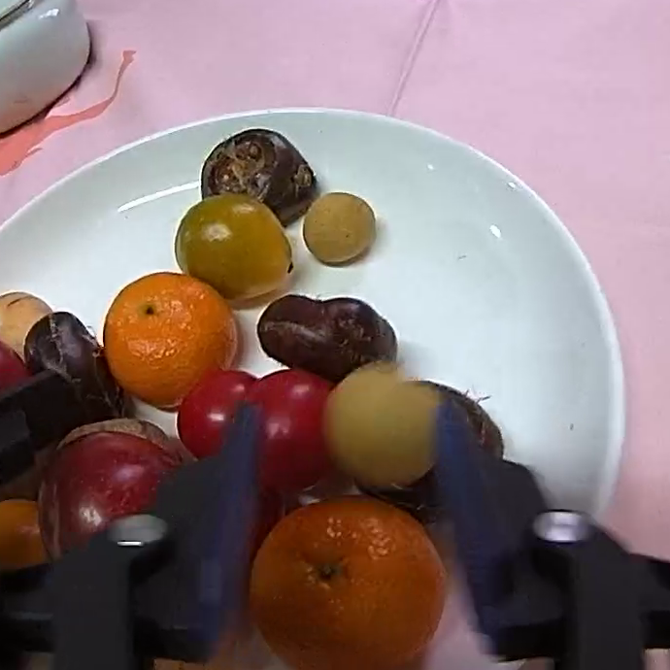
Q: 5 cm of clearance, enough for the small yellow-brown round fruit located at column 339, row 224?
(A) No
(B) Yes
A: (B)
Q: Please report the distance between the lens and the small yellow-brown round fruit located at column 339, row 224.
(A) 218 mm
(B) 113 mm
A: (A)
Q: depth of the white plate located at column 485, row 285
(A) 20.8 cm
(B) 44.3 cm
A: (A)
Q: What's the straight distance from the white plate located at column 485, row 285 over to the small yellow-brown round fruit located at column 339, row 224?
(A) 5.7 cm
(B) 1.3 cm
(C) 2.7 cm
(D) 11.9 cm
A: (A)
